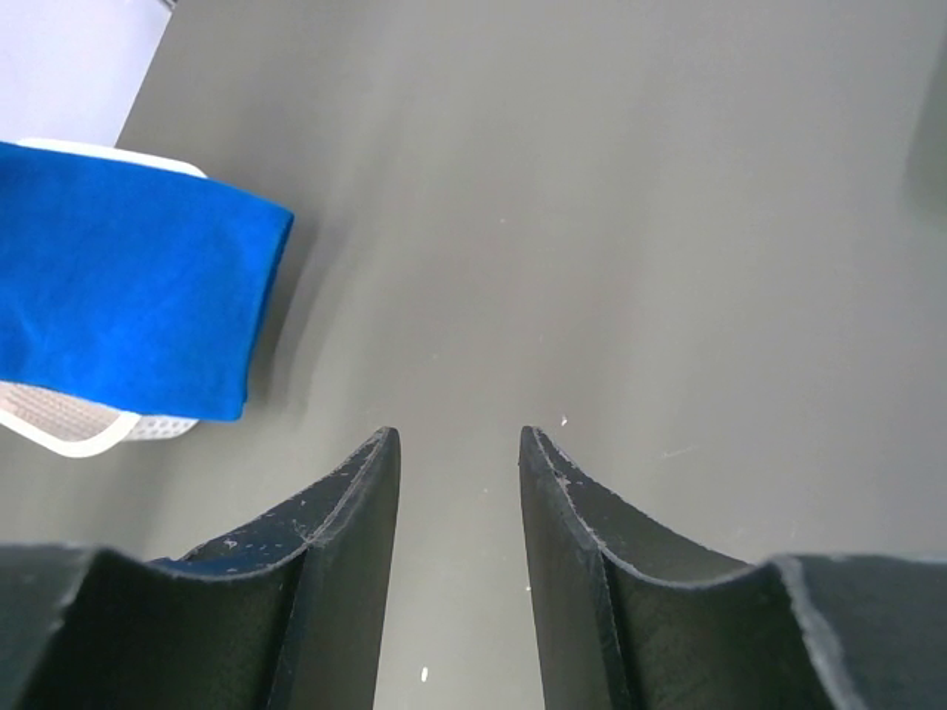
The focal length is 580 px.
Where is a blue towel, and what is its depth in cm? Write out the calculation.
Location: (136, 266)
Edges: (99, 401), (149, 168)
Apparent size = sqrt((149 - 99)**2 + (401 - 168)**2) = 238 px
Real size ~ 17.6 cm
Depth = focal length * real size / apparent size = 580 * 17.6 / 238 = 42.9 cm
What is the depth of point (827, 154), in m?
0.358
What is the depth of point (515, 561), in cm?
36.8
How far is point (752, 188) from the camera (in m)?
0.370
